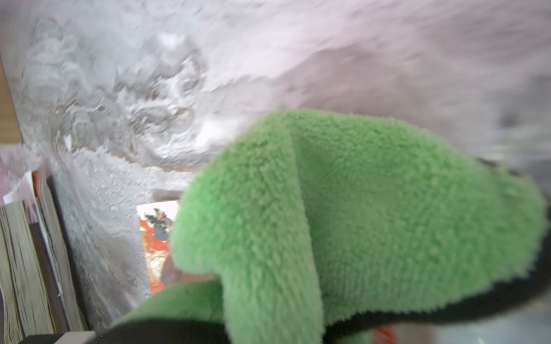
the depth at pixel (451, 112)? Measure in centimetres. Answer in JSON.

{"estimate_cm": 7.2}

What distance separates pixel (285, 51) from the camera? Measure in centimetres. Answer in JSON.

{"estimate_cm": 9.7}

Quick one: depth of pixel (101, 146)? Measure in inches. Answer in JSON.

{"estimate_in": 7.7}

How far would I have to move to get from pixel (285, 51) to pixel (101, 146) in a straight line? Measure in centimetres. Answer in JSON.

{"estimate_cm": 20.1}

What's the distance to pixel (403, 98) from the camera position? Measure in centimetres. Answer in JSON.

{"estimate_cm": 7.8}

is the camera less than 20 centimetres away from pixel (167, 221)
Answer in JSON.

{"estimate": true}

